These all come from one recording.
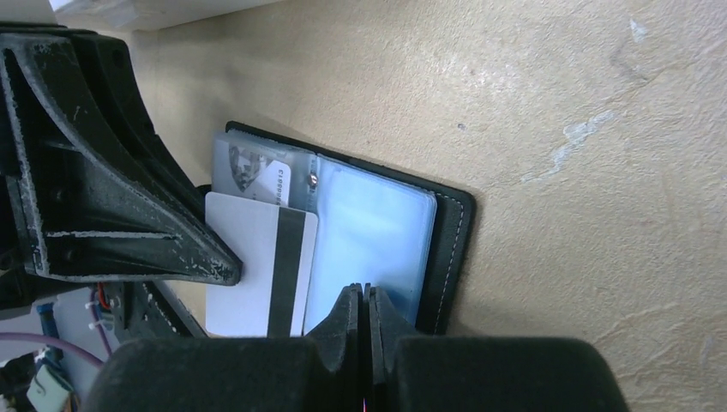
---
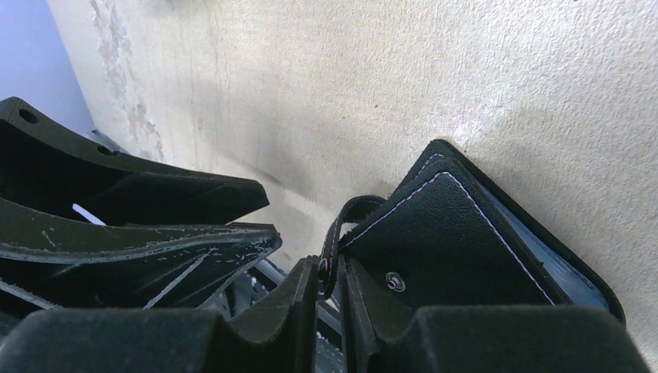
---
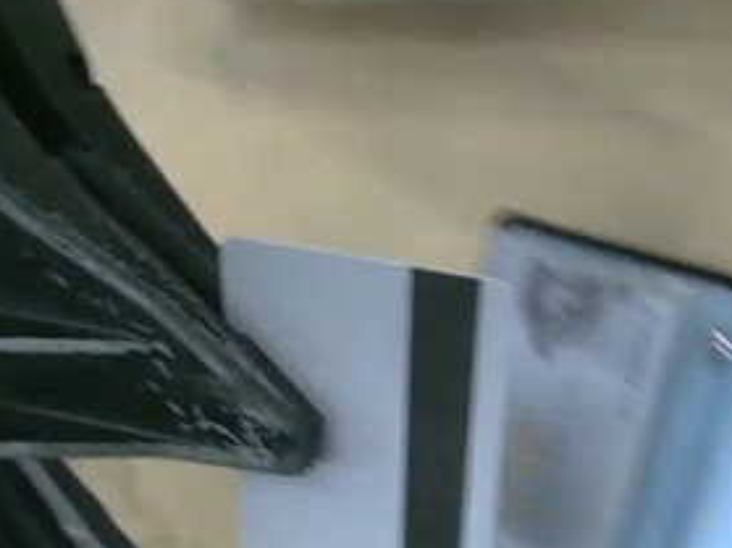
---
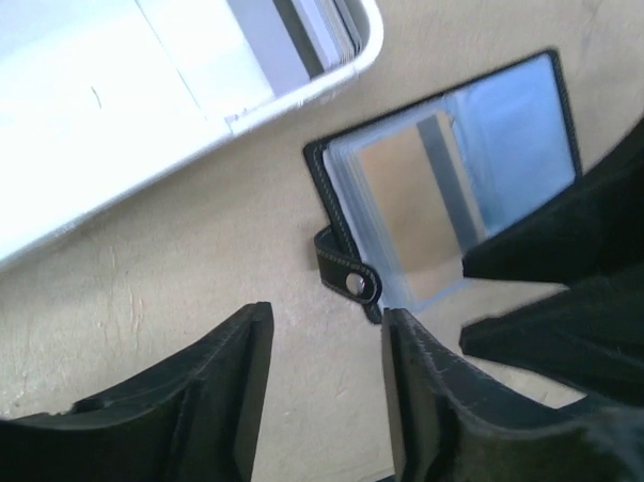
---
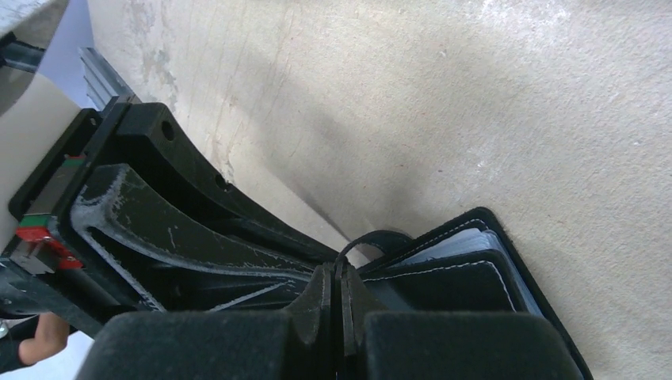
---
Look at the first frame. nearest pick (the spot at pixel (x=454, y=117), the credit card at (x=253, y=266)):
spot at pixel (x=454, y=117)
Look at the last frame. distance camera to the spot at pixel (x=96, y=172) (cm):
11
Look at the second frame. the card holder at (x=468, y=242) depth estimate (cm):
11
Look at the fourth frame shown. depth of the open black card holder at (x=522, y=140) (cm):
25
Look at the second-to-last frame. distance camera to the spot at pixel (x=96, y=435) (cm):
5
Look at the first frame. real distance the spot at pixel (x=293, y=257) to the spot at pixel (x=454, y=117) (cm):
10
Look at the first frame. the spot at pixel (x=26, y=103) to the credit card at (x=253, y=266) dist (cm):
11
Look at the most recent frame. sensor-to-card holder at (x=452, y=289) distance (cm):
12
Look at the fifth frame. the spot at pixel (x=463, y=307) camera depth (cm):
12
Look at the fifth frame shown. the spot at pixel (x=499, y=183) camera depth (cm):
13
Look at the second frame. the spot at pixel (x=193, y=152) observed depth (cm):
30
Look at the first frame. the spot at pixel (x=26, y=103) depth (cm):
13
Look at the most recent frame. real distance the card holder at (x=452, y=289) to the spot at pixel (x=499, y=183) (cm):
4
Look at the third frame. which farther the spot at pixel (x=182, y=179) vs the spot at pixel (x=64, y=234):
spot at pixel (x=182, y=179)
